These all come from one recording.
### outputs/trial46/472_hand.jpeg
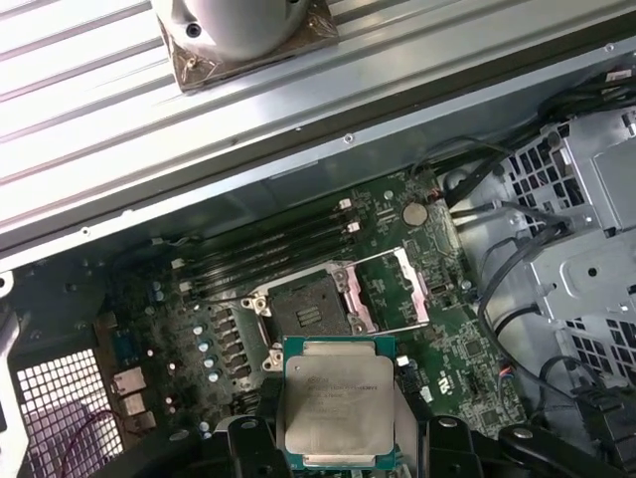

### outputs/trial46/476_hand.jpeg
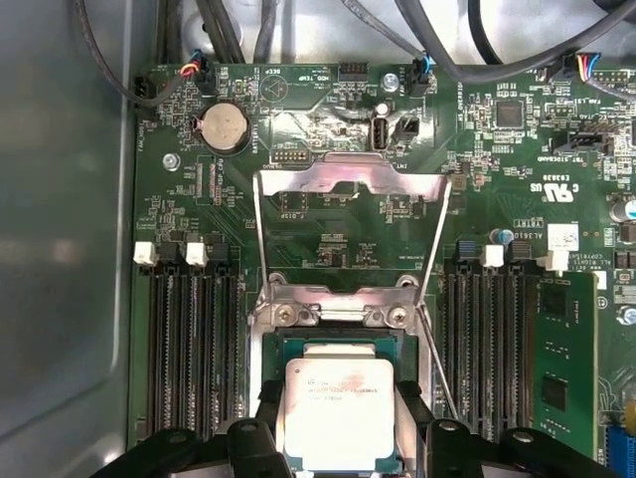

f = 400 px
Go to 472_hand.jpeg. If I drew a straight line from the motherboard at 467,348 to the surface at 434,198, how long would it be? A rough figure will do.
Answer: approximately 129 millimeters
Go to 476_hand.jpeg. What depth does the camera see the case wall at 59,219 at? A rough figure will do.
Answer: approximately 127 millimeters
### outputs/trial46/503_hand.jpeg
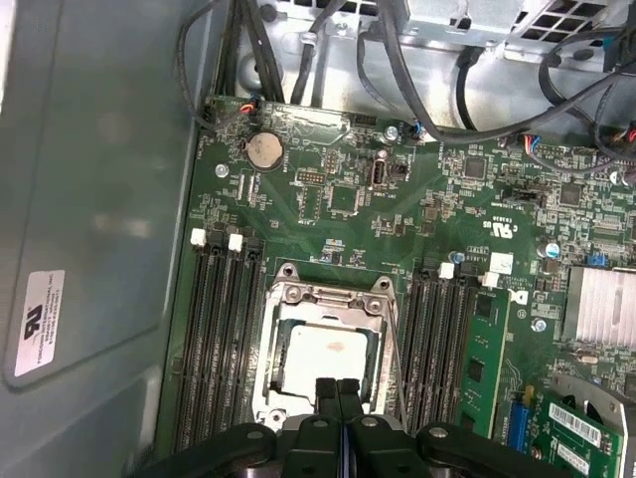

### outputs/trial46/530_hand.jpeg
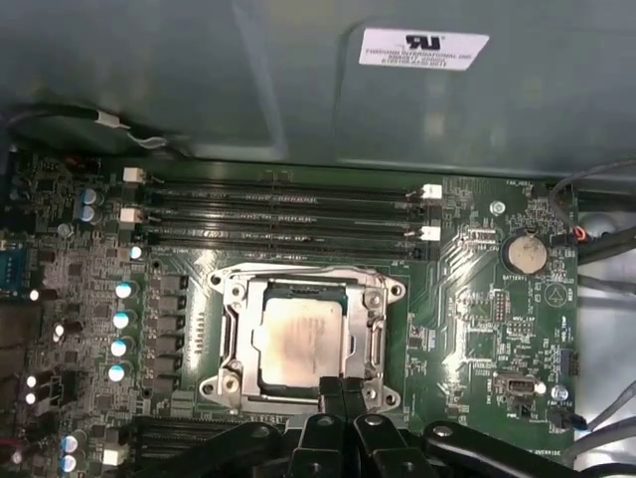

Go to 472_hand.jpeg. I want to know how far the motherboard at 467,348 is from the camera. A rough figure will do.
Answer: approximately 331 millimeters
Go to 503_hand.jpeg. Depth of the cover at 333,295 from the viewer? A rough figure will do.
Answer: approximately 221 millimeters
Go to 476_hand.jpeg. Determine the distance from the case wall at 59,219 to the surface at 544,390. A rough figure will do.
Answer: approximately 185 millimeters
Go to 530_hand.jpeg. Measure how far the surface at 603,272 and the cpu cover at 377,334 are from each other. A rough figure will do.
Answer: approximately 140 millimeters
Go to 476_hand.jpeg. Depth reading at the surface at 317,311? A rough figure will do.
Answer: approximately 162 millimeters
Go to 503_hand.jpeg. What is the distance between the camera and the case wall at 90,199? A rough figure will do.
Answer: approximately 135 millimeters
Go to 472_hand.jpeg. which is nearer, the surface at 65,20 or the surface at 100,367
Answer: the surface at 100,367
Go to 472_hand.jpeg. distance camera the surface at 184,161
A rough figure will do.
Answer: approximately 370 millimeters
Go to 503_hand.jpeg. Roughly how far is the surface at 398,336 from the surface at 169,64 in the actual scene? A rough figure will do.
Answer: approximately 183 millimeters
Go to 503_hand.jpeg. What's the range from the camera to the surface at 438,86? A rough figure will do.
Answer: approximately 244 millimeters
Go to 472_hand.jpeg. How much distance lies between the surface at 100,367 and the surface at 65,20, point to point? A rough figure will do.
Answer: approximately 337 millimeters
